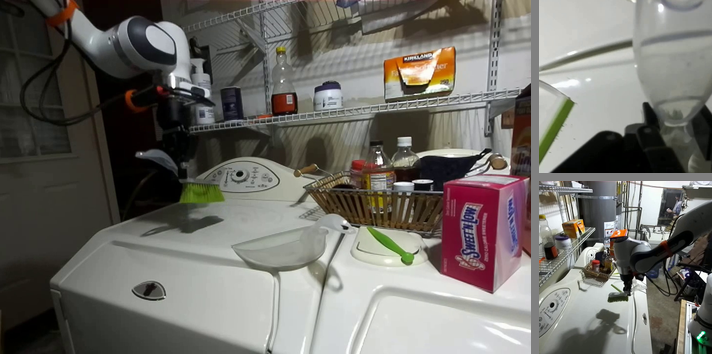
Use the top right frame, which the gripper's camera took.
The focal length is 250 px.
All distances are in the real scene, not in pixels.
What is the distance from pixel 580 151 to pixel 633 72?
240mm

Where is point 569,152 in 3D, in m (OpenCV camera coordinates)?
(-0.081, 0.095, 0.362)

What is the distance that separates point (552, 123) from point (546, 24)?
0.15 meters

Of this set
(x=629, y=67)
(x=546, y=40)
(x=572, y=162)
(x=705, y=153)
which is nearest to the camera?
(x=572, y=162)

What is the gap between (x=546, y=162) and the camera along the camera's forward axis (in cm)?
36.8

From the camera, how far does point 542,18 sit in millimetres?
383

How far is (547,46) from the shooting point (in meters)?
0.37

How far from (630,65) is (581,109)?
0.296 feet

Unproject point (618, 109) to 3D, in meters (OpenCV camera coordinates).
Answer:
(-0.010, 0.032, 0.347)

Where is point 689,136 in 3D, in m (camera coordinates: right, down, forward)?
(0.044, 0.035, 0.173)

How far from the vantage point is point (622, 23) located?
0.36m

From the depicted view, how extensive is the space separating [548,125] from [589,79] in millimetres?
86

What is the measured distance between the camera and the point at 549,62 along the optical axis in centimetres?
36.0

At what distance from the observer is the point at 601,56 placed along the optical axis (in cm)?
35.6

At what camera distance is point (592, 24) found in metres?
0.37

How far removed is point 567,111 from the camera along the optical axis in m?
0.35

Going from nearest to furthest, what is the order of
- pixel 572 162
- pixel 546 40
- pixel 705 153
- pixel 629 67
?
pixel 572 162, pixel 705 153, pixel 629 67, pixel 546 40

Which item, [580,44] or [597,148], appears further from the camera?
[580,44]

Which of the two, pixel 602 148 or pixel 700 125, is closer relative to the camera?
pixel 602 148

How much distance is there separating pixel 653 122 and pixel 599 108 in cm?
21.5

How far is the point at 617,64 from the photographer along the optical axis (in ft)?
1.14

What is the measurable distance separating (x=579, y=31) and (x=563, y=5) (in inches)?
2.14

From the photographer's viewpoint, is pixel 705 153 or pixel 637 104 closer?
pixel 705 153
